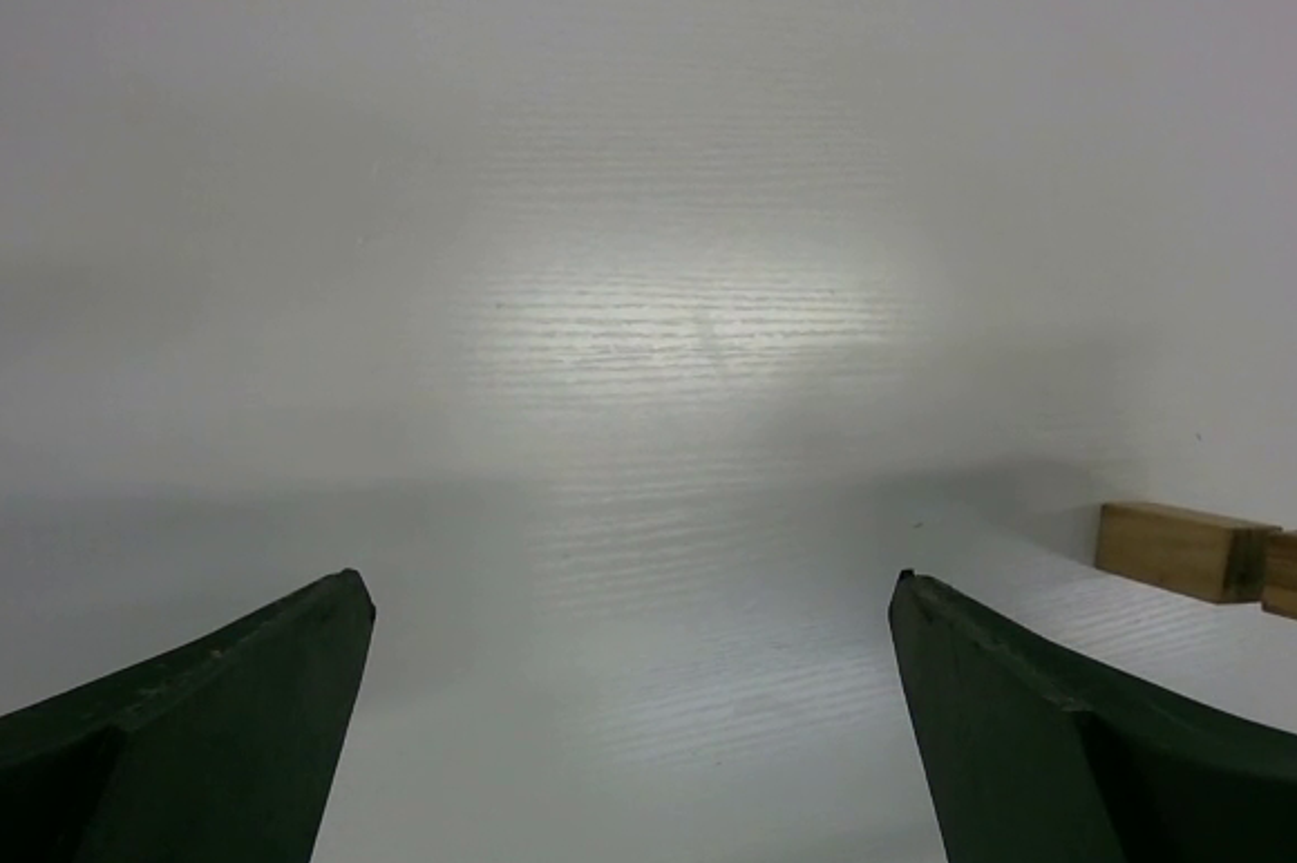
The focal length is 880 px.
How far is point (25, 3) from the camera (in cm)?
22.9
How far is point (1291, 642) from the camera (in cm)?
42.5
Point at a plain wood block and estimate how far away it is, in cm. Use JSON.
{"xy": [1206, 557], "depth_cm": 32.5}
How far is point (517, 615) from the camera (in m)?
0.295
